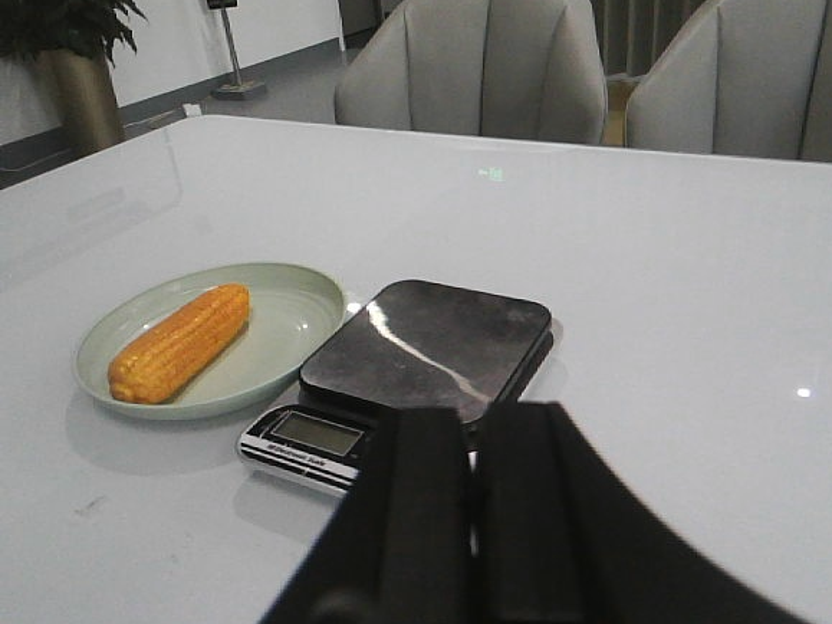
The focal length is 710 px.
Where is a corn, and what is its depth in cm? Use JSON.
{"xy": [158, 364], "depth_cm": 47.9}
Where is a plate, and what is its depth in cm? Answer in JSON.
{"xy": [298, 304], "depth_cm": 59.5}
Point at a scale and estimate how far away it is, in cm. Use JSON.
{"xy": [428, 345], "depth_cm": 47.6}
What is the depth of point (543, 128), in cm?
120.7
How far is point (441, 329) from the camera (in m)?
0.492
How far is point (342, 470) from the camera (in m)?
0.401
